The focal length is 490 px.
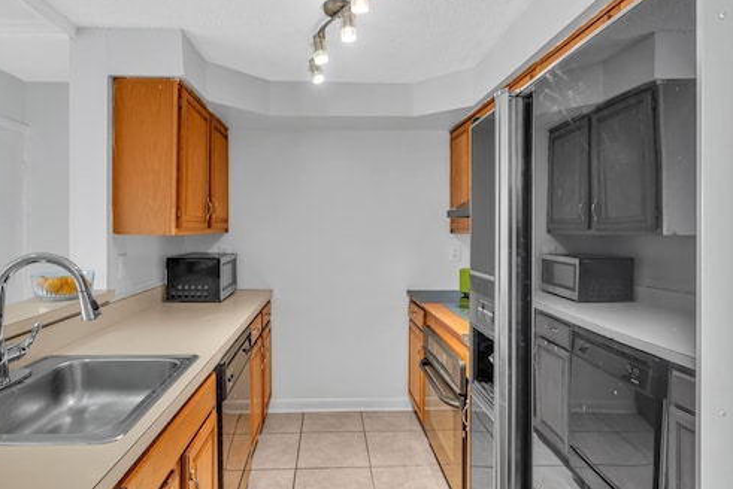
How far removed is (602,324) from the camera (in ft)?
2.40

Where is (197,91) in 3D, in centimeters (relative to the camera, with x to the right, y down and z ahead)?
(-97, -88, 273)

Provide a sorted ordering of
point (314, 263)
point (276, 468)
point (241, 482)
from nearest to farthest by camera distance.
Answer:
point (241, 482) < point (276, 468) < point (314, 263)

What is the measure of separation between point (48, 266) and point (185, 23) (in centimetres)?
155

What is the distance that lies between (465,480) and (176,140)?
7.10 feet

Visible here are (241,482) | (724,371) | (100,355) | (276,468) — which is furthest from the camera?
(276,468)

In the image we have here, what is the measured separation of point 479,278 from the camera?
1303 millimetres

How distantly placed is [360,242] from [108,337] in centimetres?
208

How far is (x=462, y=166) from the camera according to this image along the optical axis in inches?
138

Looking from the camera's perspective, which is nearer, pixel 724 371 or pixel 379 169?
pixel 724 371

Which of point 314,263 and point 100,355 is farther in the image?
point 314,263

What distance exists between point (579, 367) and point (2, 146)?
3347 millimetres

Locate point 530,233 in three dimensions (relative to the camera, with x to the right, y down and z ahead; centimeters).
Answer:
(34, -2, 104)

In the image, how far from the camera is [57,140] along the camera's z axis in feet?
10.1

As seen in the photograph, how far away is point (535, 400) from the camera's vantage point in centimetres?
100

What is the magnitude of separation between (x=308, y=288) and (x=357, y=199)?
80 cm

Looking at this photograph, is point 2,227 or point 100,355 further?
point 2,227

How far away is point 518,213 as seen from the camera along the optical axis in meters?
1.07

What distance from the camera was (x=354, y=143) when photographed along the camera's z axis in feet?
12.5

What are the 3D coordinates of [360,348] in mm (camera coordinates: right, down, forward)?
(-53, 811, 3849)

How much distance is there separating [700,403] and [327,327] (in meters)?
3.39

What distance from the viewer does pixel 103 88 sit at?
2.39m

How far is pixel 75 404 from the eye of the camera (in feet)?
5.59
